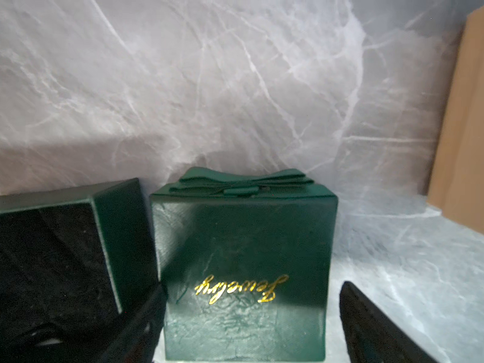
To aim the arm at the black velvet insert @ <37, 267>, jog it 0.101 meters to the left and 0.010 meters up.
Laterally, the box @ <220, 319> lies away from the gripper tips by 0.015 meters to the left.
